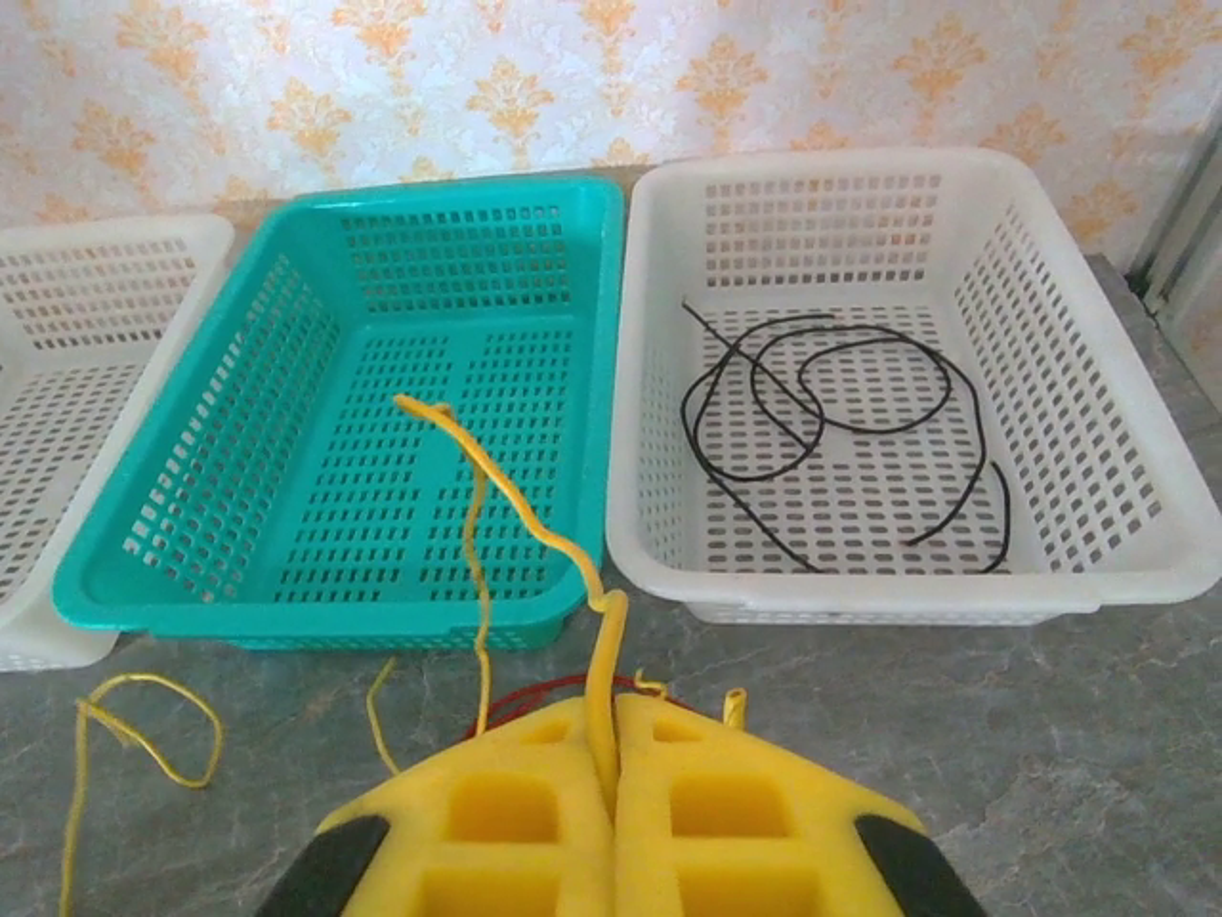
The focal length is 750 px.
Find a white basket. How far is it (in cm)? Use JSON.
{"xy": [944, 247], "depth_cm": 54.3}
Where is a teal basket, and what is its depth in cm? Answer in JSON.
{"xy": [277, 511], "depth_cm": 48.7}
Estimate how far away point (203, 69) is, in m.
0.487
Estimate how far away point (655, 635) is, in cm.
41.9
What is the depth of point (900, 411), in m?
0.496
